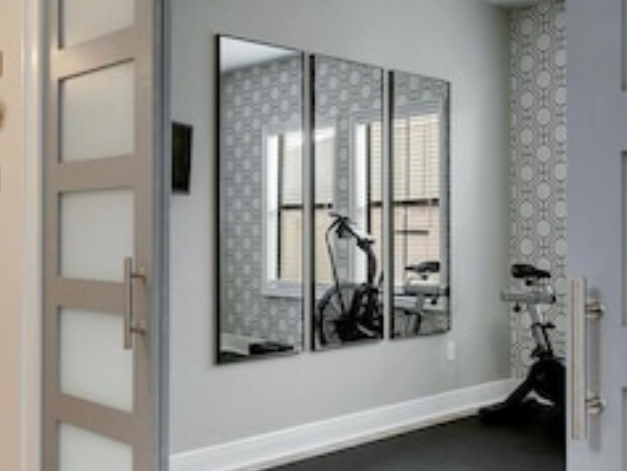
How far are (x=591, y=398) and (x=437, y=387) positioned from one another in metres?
3.72

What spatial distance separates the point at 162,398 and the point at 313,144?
206 cm

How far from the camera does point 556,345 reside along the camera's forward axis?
217 inches

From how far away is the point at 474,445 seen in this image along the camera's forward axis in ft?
15.2

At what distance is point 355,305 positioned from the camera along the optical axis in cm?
470

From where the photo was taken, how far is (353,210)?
4662 mm

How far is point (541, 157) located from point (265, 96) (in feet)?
7.24

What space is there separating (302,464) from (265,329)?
0.70 meters

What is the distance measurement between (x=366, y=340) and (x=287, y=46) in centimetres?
169

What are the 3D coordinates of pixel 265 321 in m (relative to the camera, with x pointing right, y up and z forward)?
(-0.25, -0.43, 4.24)

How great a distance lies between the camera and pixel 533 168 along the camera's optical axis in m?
5.65

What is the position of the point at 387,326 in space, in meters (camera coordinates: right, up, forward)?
(0.42, -0.52, 4.90)

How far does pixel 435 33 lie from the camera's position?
5193mm

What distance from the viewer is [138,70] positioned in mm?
2707

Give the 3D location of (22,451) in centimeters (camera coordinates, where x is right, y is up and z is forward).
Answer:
(-113, -84, 323)

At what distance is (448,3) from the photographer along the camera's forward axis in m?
5.29

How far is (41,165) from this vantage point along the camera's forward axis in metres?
3.19
